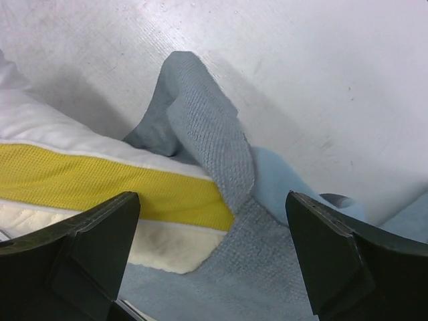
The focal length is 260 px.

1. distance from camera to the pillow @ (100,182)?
15.0 centimetres
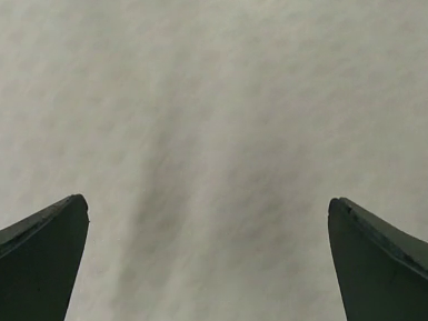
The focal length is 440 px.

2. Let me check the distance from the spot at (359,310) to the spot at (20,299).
8.5 centimetres
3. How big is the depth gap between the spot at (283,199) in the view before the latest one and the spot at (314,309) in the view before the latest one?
4.4 centimetres
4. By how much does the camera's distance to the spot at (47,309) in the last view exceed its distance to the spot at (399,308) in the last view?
2.8 centimetres
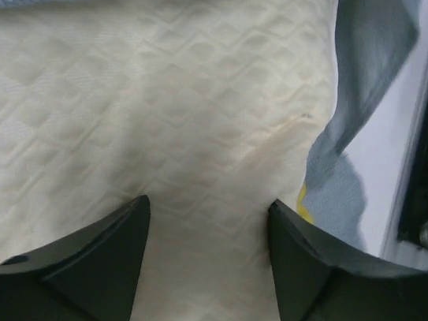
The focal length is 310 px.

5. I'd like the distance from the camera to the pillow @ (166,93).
13.8 centimetres
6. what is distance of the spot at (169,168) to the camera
14.1 centimetres
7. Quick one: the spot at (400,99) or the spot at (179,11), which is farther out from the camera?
The spot at (400,99)
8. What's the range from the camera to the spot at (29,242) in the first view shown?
7.5 centimetres
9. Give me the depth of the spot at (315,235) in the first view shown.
10.5 centimetres
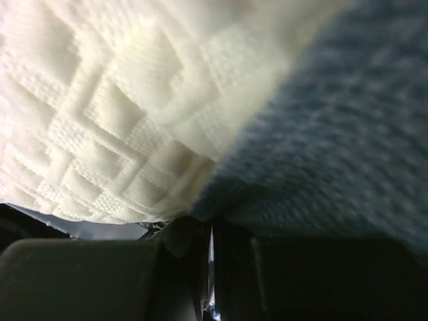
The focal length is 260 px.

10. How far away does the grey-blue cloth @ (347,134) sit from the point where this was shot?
5.2 centimetres
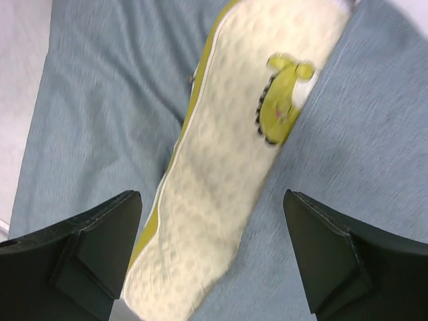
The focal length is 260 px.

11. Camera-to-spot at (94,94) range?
27.9 centimetres
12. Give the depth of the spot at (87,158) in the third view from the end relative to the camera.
13.3 centimetres
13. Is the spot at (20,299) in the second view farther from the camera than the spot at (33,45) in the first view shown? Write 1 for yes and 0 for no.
0
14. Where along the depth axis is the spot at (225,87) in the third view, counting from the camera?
13.3 centimetres
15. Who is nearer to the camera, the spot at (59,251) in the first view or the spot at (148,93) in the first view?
The spot at (59,251) in the first view
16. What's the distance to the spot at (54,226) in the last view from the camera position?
9.1 centimetres
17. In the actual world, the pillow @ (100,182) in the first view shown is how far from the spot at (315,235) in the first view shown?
11.6 centimetres
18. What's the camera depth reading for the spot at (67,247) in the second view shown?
13.1 centimetres
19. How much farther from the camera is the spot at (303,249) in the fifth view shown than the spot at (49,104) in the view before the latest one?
5.7 centimetres
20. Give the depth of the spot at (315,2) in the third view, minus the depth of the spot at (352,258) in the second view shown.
2.2 centimetres
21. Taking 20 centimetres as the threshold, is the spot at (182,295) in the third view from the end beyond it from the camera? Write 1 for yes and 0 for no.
0
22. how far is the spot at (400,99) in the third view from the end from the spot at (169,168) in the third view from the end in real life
28.7 centimetres
